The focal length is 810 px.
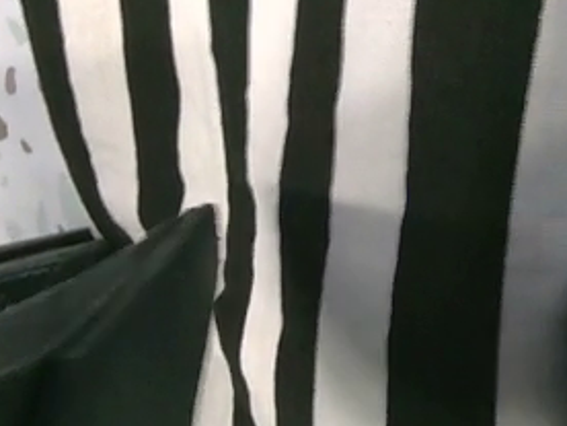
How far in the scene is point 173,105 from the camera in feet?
0.639

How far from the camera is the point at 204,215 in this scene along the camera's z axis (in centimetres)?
14.4

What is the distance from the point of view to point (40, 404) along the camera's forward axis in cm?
8.1

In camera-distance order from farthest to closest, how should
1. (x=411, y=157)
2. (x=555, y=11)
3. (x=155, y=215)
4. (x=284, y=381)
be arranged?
(x=155, y=215) > (x=284, y=381) > (x=411, y=157) > (x=555, y=11)

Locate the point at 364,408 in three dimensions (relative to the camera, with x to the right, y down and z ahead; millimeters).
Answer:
(16, 36, 155)

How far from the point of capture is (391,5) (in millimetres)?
123

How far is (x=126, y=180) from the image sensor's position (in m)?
0.222

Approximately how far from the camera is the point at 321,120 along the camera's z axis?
0.144 m

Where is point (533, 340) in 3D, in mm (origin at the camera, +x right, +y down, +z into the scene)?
(40, 20, 128)

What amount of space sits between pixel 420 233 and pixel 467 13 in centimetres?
3.7

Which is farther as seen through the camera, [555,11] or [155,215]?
[155,215]

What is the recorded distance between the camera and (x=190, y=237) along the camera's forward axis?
0.435 feet

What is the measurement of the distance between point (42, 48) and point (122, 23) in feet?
0.110

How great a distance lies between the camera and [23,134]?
12.75 inches

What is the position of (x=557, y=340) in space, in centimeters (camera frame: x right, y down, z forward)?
(4.4, 2.1, 12.8)

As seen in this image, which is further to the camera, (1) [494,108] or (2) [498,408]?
(2) [498,408]

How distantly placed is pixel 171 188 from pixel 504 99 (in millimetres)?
114

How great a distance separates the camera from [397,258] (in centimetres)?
13.6

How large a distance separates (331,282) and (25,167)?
0.212 meters

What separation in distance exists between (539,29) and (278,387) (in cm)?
10.3

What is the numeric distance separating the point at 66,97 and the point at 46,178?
0.334 feet

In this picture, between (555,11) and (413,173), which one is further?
(413,173)

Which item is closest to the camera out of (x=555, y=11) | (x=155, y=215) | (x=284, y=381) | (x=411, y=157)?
(x=555, y=11)
